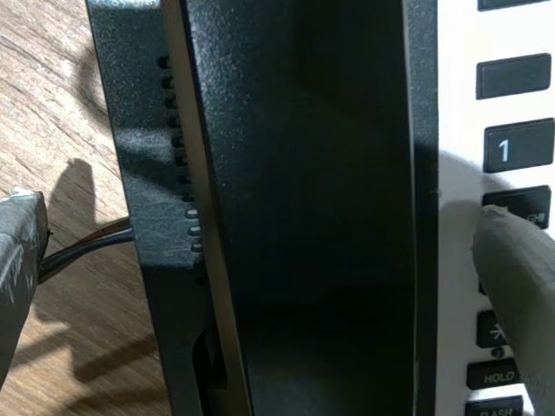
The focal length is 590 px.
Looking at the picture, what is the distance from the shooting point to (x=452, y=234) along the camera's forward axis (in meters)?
0.14

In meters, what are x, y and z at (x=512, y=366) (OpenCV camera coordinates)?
(0.059, 0.040, 0.152)

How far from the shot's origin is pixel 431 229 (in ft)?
0.46

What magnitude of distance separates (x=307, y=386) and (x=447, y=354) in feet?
0.18

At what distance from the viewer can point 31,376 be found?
0.587ft

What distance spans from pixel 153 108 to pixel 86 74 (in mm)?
52

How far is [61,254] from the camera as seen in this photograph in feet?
0.55

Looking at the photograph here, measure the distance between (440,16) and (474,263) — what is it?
0.185 ft

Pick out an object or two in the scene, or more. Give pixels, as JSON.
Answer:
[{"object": "phone handset", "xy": [295, 211]}]

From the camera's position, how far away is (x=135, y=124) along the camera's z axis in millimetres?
123

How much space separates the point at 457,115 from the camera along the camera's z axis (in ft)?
0.43

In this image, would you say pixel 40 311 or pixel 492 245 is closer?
pixel 492 245

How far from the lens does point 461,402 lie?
0.16 m

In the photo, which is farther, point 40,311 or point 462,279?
point 40,311

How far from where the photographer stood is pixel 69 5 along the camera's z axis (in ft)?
0.52

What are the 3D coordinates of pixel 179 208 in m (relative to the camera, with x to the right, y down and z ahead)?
(-0.022, 0.000, 0.129)

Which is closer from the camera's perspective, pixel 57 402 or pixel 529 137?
pixel 529 137
